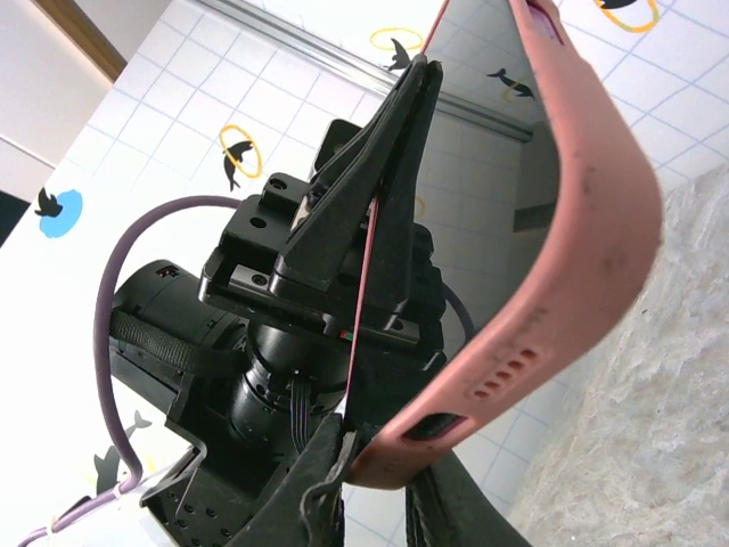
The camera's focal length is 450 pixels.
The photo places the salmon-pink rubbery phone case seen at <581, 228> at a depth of 1.5 inches.
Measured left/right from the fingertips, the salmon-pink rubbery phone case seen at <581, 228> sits 0.7 inches to the right.
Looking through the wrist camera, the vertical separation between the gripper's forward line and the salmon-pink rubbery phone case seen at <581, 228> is 2.3 inches up.
